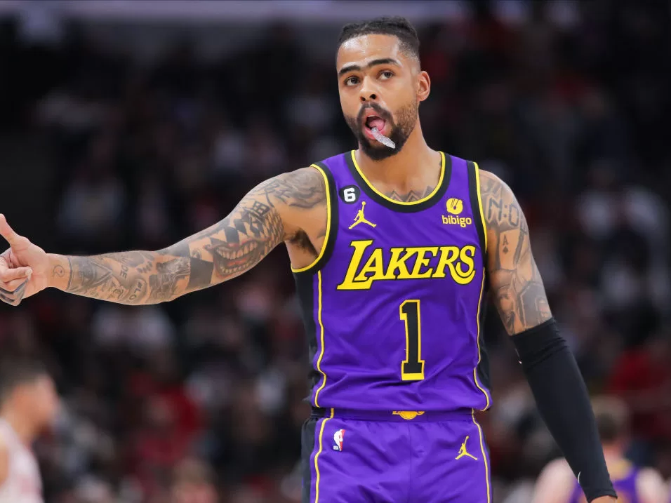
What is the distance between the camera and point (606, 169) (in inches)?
1004

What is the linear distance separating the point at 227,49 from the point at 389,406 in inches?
815

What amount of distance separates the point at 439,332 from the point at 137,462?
43.2 ft

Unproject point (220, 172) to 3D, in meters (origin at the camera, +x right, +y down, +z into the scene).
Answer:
(-1.38, -0.94, 24.72)

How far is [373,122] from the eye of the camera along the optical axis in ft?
26.3

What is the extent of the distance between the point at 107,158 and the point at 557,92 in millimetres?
6545

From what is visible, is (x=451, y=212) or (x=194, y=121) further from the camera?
(x=194, y=121)

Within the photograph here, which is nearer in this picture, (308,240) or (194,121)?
(308,240)

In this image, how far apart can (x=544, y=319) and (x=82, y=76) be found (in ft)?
59.0

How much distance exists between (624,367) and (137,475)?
5389 millimetres

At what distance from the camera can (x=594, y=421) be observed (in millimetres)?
8054

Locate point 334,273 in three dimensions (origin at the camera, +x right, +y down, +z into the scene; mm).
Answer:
(-4, 83, 7895)

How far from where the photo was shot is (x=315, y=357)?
8008mm

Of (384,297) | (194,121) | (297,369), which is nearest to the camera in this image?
(384,297)

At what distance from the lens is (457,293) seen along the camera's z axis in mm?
7882

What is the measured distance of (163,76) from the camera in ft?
85.8

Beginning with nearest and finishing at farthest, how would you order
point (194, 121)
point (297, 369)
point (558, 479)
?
point (558, 479) < point (297, 369) < point (194, 121)

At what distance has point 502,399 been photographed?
2159 centimetres

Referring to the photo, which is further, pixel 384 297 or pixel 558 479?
pixel 558 479

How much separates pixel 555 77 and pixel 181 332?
23.3 feet

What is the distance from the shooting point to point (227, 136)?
25142mm

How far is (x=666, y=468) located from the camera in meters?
19.4

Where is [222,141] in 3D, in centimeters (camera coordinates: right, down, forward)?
(-137, -133, 2503)
